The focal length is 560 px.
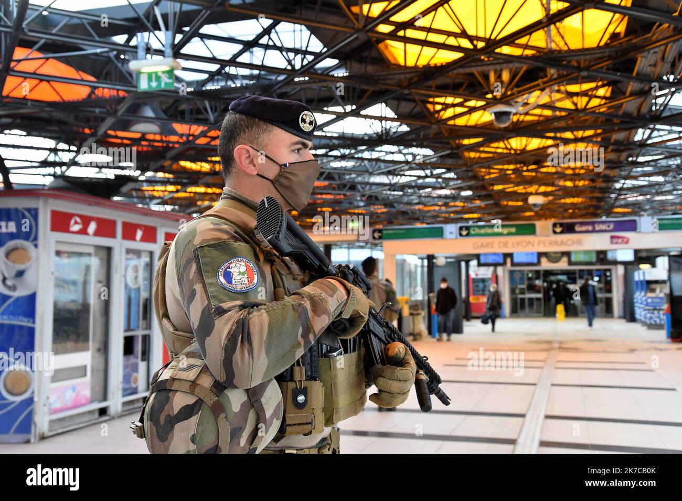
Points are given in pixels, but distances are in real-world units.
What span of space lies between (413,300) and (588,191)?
1144 centimetres

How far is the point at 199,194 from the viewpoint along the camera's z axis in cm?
2672

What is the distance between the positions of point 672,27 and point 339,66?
631 centimetres

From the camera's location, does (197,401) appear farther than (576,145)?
No

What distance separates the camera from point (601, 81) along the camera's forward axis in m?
14.1

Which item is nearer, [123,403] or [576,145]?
[123,403]

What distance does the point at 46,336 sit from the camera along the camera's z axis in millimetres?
5930

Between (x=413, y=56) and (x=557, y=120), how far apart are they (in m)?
4.98

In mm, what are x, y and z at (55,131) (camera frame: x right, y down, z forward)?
(-8294, -3458, 16359)

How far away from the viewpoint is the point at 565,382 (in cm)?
945

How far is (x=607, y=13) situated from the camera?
10.7 metres

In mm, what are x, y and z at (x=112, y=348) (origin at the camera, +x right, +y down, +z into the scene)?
(-2770, 1183, 6832)

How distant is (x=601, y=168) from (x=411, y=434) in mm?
14772

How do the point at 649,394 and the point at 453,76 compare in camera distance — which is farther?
the point at 453,76

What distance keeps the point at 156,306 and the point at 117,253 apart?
19.3 feet

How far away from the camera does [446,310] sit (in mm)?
17438

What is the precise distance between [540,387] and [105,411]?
6410mm

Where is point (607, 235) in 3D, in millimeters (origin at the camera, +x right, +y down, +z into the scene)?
(7446, -411, 15758)

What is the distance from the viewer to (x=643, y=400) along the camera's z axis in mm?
7906

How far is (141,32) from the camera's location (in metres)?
10.2

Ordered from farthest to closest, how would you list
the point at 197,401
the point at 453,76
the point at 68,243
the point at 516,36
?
the point at 453,76 > the point at 516,36 > the point at 68,243 > the point at 197,401

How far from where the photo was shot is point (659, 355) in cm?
1314

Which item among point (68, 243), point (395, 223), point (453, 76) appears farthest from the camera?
point (395, 223)
